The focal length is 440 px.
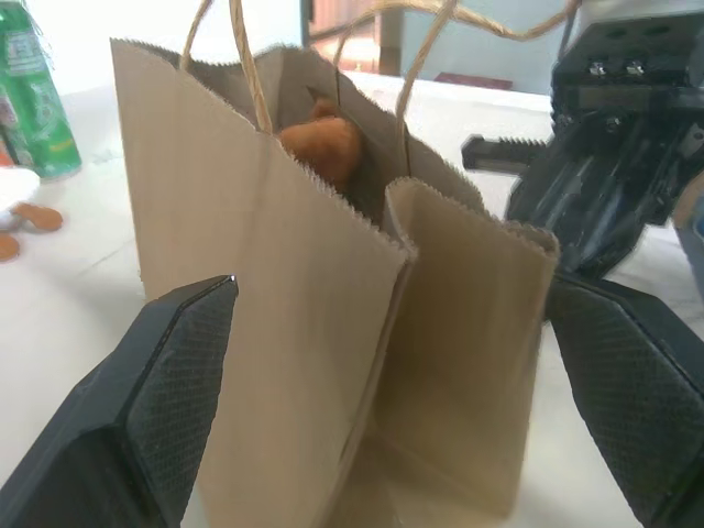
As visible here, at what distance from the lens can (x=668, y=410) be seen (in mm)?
62

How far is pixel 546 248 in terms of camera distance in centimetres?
8.8

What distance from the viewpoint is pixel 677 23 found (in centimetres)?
12.9

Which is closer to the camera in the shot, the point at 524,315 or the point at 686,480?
the point at 686,480

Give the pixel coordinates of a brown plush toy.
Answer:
[320, 149]

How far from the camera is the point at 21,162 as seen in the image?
378mm

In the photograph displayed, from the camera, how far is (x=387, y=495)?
0.537 feet

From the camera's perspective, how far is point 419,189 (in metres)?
0.098

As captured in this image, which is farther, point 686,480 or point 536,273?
point 536,273

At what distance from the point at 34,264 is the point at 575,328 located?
337 millimetres

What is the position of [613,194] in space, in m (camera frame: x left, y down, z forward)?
(-0.073, -0.020, 0.119)

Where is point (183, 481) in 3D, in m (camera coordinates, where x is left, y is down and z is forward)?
(0.027, 0.034, 0.068)

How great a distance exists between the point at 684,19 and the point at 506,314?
0.112 meters

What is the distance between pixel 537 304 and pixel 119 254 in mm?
297

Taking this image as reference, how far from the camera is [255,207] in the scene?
12.8 cm

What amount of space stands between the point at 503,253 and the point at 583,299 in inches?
0.69

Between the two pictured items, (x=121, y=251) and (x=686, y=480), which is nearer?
(x=686, y=480)

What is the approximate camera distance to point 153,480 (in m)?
0.060
